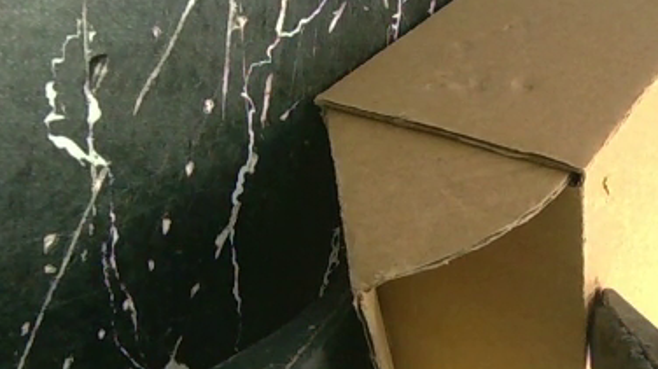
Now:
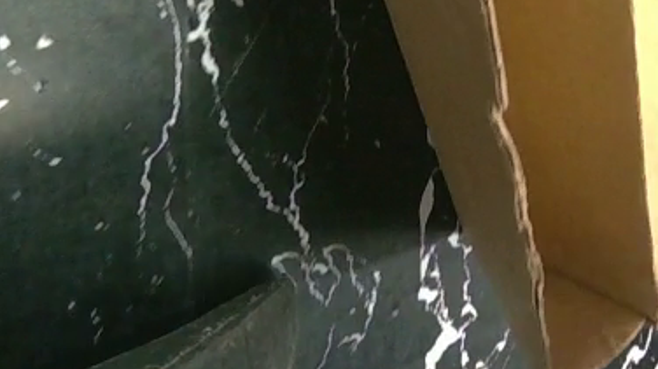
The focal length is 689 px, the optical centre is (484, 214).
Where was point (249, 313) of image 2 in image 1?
on the gripper
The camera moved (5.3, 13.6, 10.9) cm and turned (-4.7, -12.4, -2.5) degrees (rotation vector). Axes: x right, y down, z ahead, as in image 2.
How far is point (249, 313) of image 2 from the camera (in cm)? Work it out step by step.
In image 1: it moves with the camera, so can't triangulate
Depth by eye ≈ 12.3 cm
